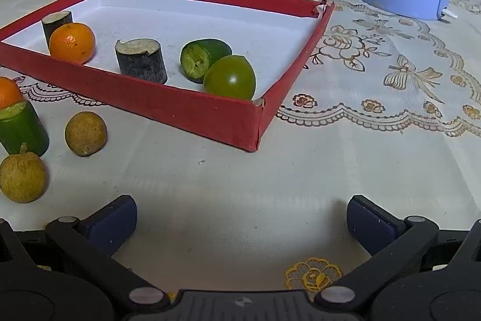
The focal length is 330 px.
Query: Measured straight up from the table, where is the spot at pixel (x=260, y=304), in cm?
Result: around 7.1 cm
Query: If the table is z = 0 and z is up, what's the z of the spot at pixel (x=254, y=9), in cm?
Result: around 1.9 cm
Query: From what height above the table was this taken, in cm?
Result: around 13.1 cm
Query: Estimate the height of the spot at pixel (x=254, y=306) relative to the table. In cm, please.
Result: around 7.1 cm
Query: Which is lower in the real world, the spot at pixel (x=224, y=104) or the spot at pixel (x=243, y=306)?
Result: the spot at pixel (x=224, y=104)
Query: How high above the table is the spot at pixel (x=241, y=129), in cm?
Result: around 1.5 cm
